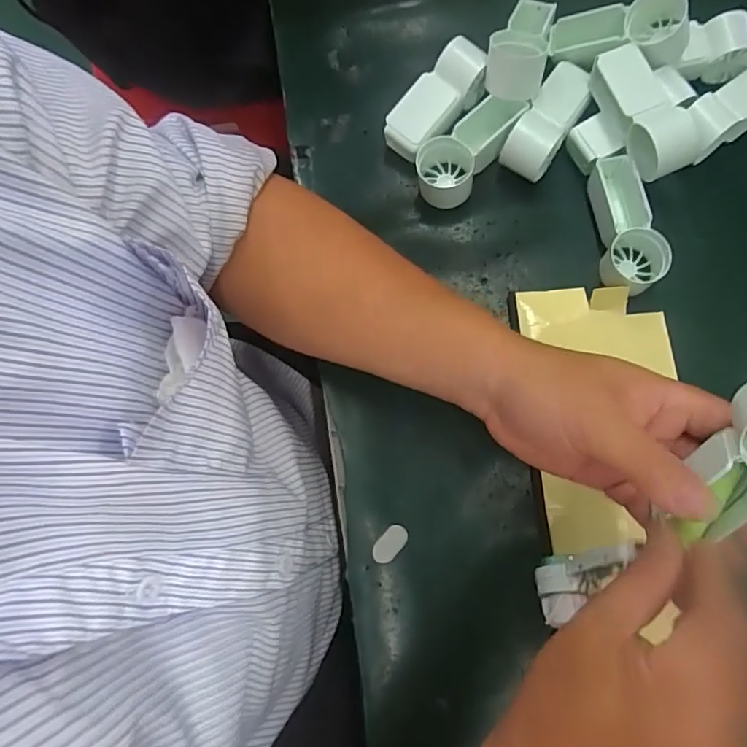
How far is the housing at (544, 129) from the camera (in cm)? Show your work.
Endpoints: (581, 68), (513, 172)
Physical span ~ 9.1 cm
Span in the image = sqrt((581 - 513)**2 + (172 - 68)**2) = 124 px
Focal length ~ 540 px
Distance from the camera = focal length * physical span / span in the image = 540 * 9.1 / 124 = 39.6 cm
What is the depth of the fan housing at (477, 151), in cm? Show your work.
Endpoints: (509, 100), (432, 207)
Physical span ~ 9.4 cm
Span in the image = sqrt((509 - 432)**2 + (207 - 100)**2) = 132 px
Distance from the camera = focal length * physical span / span in the image = 540 * 9.4 / 132 = 38.5 cm
